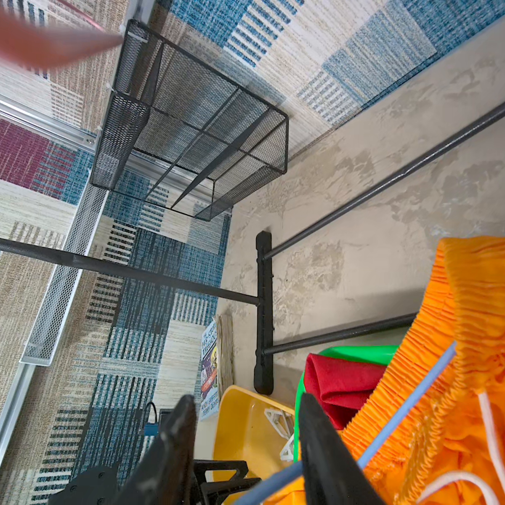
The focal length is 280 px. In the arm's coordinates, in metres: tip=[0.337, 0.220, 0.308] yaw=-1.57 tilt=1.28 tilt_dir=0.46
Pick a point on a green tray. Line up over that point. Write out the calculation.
Green tray: at (376, 354)
Spot straight below the gripper: (478, 431)
Offset right in the picture ~ -0.087 m
Offset up in the picture ~ 0.067 m
Picture right, in the arm's axes = (cos(yaw), sin(yaw)) = (cos(-1.57), sin(-1.57)) = (0.001, -1.000)
Picture up, in the arm's axes = (-sin(yaw), cos(yaw)) = (1.000, 0.001)
Move = offset right * picture right + offset up * picture up = -0.087 * (0.001, -1.000) + 0.067 * (1.000, 0.001) = (0.067, 0.087) m
New position = tip + move = (0.337, 0.220) + (0.067, 0.087) = (0.404, 0.307) m
Length of the move = sqrt(0.067**2 + 0.087**2) = 0.110 m
Lined up to begin with (within 0.02 m)? 0.110 >= 0.02, so no
